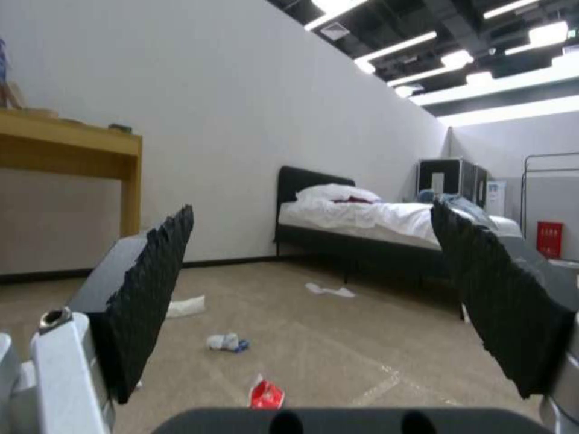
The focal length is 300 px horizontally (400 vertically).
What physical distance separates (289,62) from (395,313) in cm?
241.3

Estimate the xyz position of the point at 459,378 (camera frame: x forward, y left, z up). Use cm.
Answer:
(120.3, -69.7, -50.2)

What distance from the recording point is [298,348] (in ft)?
4.457

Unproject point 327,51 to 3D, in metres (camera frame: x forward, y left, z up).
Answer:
(3.773, -0.476, 1.600)

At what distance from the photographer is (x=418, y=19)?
20.733 feet

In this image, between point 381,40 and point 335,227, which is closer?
point 335,227

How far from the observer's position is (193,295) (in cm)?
197.0

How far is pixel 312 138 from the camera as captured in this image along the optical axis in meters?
3.650

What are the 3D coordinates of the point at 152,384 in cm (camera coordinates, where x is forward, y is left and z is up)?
(101.2, 48.1, -43.6)

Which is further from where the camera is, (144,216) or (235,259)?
(235,259)

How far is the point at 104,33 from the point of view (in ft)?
7.056

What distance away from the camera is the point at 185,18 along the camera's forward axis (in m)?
2.548

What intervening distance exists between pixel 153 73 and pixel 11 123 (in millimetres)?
1049

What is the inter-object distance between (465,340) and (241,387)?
1.247 meters

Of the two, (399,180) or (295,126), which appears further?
(399,180)

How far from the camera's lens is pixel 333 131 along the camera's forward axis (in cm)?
390.3

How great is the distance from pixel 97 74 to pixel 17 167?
696mm

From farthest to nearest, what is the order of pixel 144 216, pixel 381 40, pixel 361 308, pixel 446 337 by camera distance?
pixel 381 40 → pixel 144 216 → pixel 361 308 → pixel 446 337

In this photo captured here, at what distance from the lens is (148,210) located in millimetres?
2413

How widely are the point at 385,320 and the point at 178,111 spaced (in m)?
2.082

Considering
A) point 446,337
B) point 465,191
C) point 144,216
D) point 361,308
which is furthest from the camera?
point 465,191

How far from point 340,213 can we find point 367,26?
16.940ft

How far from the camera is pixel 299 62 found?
346.7cm
